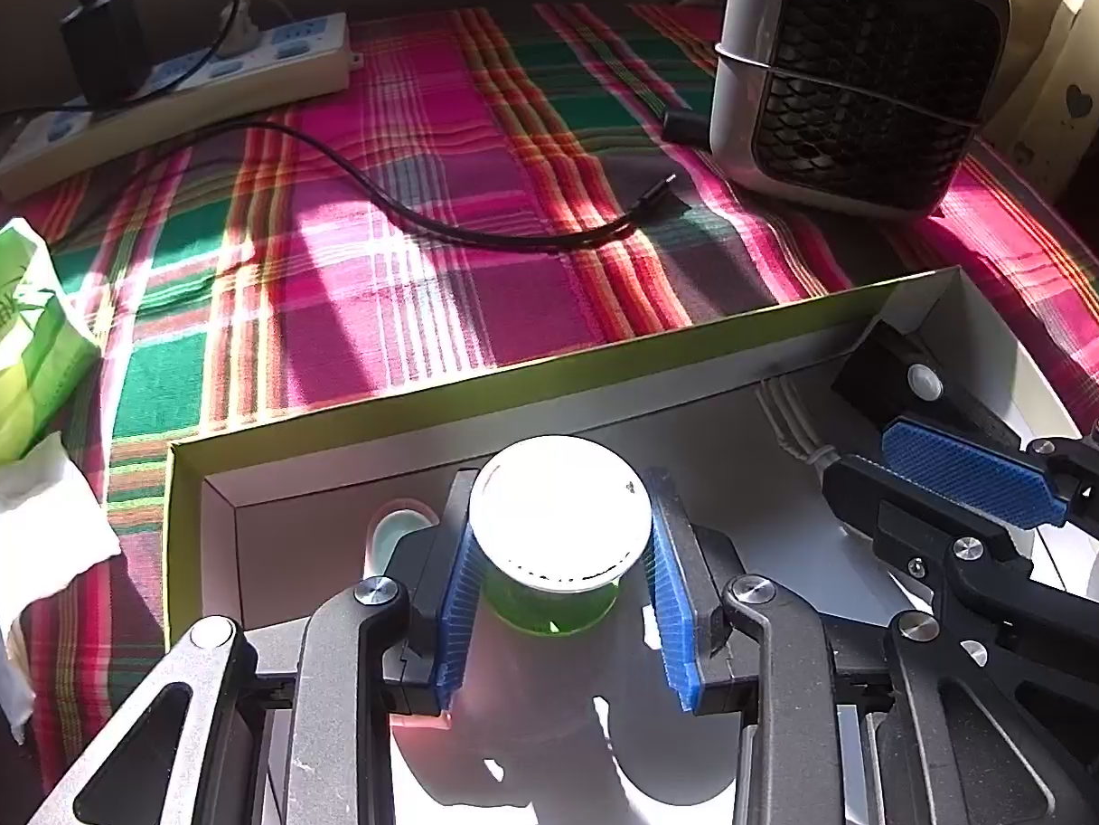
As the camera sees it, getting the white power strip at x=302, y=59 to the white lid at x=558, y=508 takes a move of 14 centimetres right, 18 centimetres down and 15 centimetres back.
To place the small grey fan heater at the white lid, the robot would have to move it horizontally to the left in the image.
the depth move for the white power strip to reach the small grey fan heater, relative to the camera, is closer
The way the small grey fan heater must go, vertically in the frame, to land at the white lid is down.
